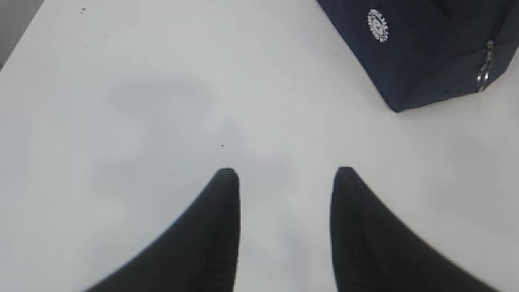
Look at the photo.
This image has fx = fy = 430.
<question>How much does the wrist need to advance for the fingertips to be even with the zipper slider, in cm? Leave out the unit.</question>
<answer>23.8</answer>
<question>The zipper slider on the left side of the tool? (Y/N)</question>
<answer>N</answer>
